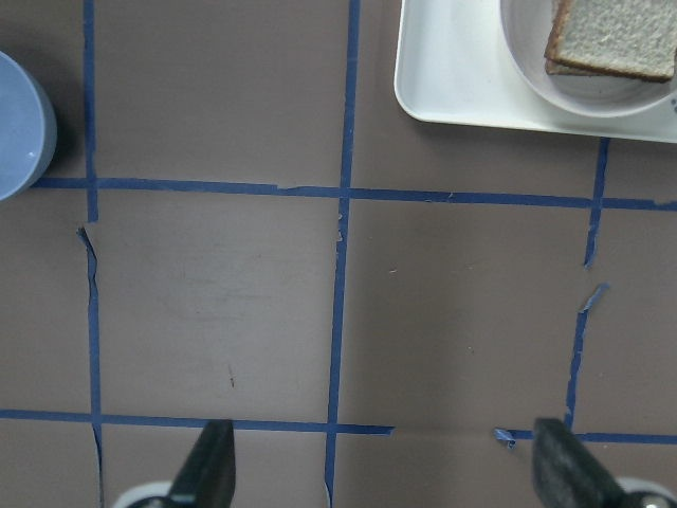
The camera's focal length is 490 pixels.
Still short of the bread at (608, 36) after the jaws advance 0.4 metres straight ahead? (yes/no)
no
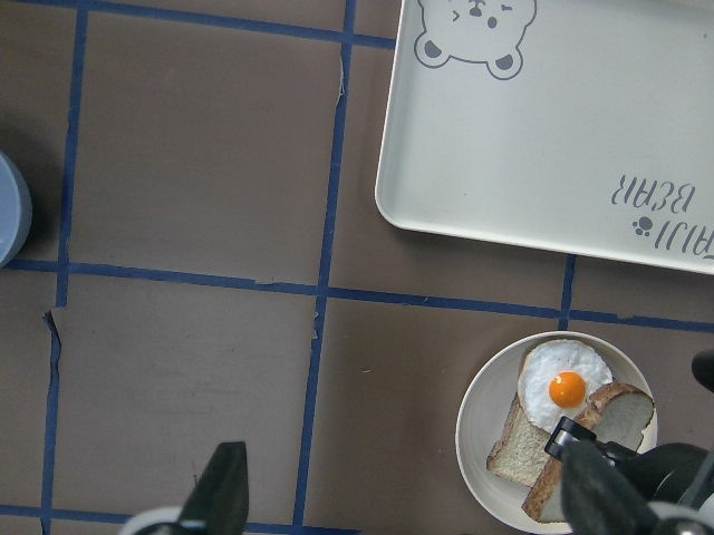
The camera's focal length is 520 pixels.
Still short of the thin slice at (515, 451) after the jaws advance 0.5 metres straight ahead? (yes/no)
no
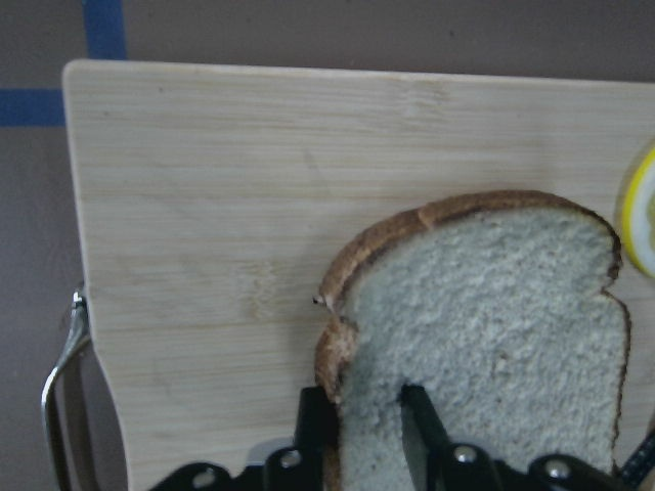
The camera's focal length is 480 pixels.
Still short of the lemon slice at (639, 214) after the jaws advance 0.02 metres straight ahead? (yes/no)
no
